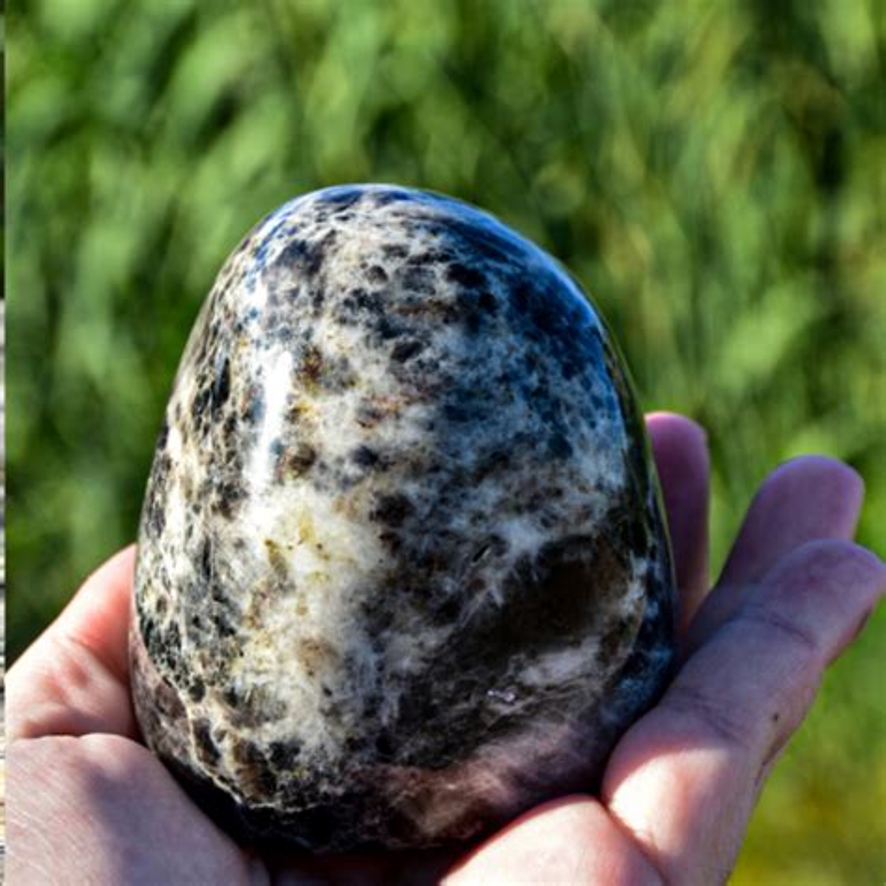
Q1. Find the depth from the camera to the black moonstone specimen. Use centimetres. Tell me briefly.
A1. The black moonstone specimen sits about 35.1 cm away.

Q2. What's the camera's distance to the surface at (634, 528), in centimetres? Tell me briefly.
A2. I'd estimate 36.7 cm.

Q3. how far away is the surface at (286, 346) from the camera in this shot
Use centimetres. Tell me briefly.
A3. That's 35.8 cm.

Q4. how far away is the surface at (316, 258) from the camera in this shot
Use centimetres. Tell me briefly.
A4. It's about 36.3 cm away.

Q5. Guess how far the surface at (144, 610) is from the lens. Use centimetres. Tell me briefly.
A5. It's about 37.7 cm away.

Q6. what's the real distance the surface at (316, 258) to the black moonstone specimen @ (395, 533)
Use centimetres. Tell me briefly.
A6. 4.7 cm

